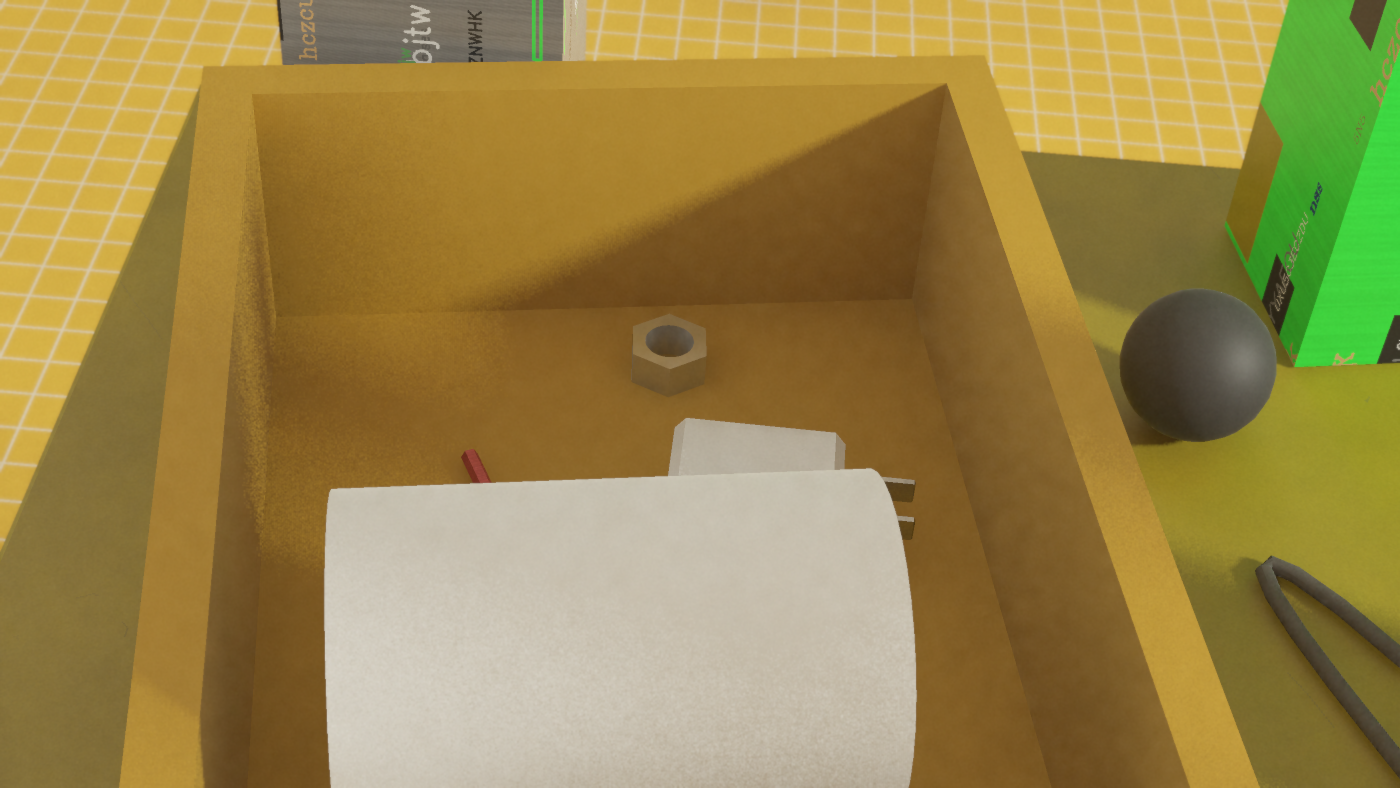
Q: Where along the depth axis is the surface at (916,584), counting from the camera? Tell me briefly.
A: Maybe 50.2 cm.
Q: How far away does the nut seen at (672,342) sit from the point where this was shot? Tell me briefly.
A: 55.6 cm, roughly.
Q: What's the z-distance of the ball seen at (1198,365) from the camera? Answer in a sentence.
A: I'd estimate 52.2 cm.
